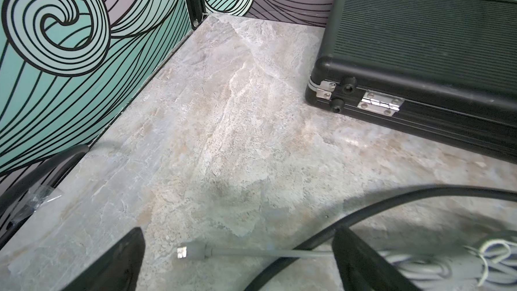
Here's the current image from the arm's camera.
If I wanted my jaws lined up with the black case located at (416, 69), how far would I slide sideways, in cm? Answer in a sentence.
I need to move sideways to line up with the black case located at (416, 69), and the move is 16.6 cm to the right.
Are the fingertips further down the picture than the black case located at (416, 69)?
Yes.
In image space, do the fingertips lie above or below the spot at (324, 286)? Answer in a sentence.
In the camera image, the fingertips are above the spot at (324, 286).
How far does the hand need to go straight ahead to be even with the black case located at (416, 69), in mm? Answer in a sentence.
The approach depth from the fingertips to the black case located at (416, 69) is about 119 mm.
